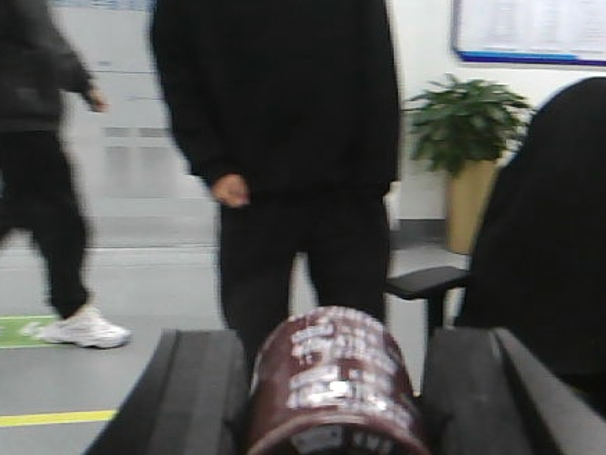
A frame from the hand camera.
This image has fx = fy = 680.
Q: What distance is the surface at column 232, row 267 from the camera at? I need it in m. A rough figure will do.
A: 1.5 m.
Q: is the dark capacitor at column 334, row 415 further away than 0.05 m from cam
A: Yes.
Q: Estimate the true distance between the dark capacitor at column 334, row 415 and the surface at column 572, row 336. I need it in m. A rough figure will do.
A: 1.1 m.
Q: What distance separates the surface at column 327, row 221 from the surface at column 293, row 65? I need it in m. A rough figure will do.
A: 0.3 m.
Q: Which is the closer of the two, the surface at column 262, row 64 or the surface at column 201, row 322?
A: The surface at column 262, row 64.
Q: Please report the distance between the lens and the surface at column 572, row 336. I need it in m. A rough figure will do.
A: 1.1 m.
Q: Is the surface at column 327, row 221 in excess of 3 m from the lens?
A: No.
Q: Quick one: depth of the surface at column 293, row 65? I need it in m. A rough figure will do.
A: 1.3 m.
